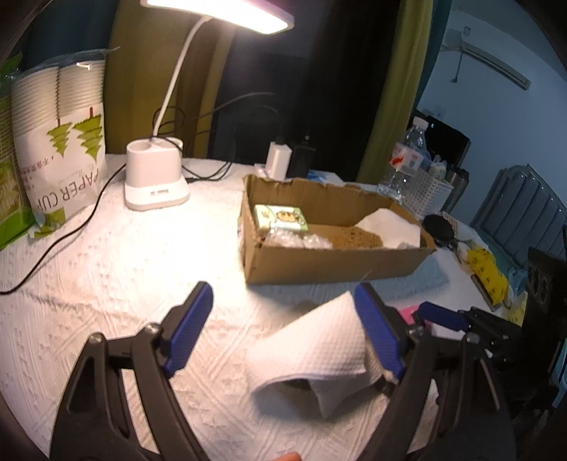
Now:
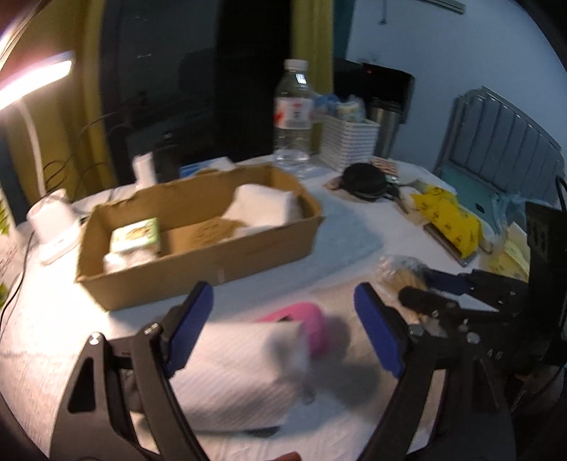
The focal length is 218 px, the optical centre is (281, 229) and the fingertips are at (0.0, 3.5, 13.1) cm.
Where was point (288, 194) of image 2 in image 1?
[417, 227]
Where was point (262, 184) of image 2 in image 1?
[394, 212]
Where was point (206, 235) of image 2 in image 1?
[356, 239]
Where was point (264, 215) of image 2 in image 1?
[400, 237]
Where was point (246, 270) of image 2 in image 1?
[379, 274]
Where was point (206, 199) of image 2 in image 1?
[345, 208]
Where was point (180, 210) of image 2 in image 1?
[321, 209]
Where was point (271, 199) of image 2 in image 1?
[407, 227]
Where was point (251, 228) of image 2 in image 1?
[394, 243]
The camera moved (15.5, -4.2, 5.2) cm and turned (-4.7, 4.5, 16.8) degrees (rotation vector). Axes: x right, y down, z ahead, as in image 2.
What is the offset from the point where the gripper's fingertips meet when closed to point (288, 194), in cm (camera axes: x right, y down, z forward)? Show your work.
Match in image 1: (417, 227)
Lens distortion: too large to triangulate
Depth ≈ 22.5 cm
Right of the camera = (x - centre x) * depth / focal length = (288 - 281) * 22.5 / 218 = 0.7 cm
Down from the camera = (y - centre y) * depth / focal length = (194 - 229) * 22.5 / 218 = -3.6 cm
From the fingertips = (right, down, depth) - fingertips = (0.7, -3.6, 22.5) - (0.0, 3.5, 13.1) = (0.7, -7.1, 9.4) cm
Would closing now pinch that exact spot? no
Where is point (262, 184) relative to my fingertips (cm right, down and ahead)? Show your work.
Match in image 1: (394, 212)
Lens distortion: too large to triangulate
Depth ≈ 30.7 cm
Right of the camera ≈ -2.8 cm
Down from the camera ≈ -6.5 cm
From the fingertips = (right, down, depth) - fingertips = (-2.8, -6.5, 30.7) - (0.0, 3.5, 13.1) = (-2.8, -10.0, 17.6) cm
Would closing now pinch that exact spot? no
